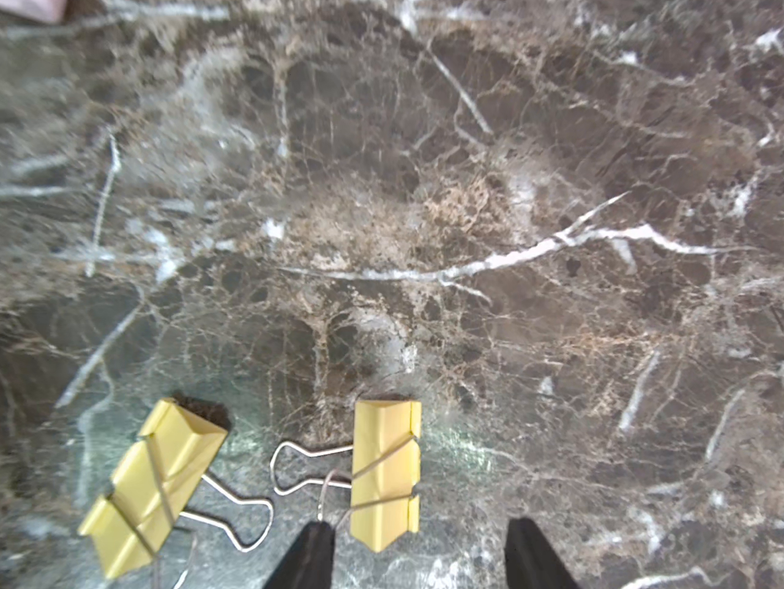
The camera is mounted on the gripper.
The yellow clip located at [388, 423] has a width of 2.8 cm.
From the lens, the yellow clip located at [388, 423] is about 16.0 cm away.
